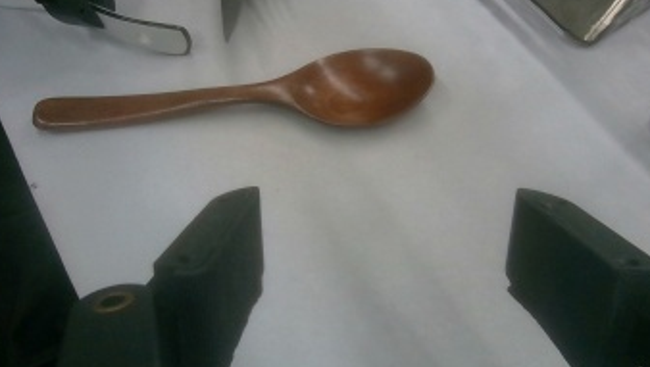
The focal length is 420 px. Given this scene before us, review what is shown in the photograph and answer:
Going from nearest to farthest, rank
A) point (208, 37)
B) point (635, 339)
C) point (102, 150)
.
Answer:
1. point (635, 339)
2. point (102, 150)
3. point (208, 37)

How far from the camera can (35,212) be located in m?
0.205

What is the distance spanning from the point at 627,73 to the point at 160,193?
9.46 inches

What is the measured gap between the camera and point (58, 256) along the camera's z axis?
0.192 meters

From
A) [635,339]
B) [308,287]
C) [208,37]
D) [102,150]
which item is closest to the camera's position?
[635,339]

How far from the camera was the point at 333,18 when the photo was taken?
0.224 meters

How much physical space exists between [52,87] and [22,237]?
0.083 meters

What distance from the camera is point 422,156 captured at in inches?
7.64

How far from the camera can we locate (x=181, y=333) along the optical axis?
0.219ft

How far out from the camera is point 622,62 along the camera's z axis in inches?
8.35

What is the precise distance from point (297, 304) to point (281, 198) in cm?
4.6

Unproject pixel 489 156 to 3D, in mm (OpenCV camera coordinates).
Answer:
(78, -13, 194)

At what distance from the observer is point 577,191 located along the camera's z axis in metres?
0.187

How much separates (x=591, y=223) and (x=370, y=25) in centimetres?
17.4

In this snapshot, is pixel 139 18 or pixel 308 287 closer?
pixel 308 287

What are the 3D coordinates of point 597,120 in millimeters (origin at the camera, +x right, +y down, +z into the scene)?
(136, -32, 200)

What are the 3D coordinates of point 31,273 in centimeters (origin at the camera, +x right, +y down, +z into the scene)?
(-14.9, 4.6, 22.0)

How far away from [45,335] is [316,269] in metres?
0.140

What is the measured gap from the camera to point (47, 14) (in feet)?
0.742

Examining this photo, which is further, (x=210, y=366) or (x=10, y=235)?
(x=10, y=235)

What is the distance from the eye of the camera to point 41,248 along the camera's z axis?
22.6cm

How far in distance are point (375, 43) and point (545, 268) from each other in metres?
0.164

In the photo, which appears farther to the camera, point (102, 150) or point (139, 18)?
point (139, 18)
